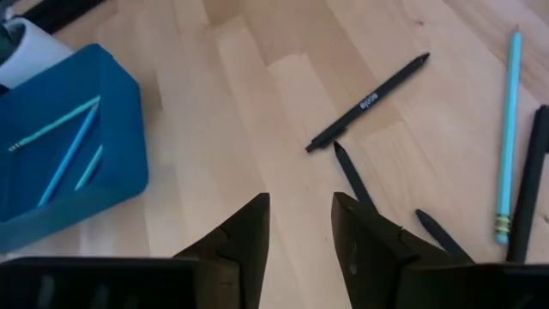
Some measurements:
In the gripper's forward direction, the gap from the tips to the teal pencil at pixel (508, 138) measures 10.9 centimetres.
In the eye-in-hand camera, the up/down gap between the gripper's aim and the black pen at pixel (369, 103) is 1.5 centimetres up.
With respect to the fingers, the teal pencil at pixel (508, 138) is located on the right.
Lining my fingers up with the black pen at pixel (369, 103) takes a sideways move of 7.4 centimetres right.
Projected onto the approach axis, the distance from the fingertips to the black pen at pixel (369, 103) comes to 16.1 centimetres.
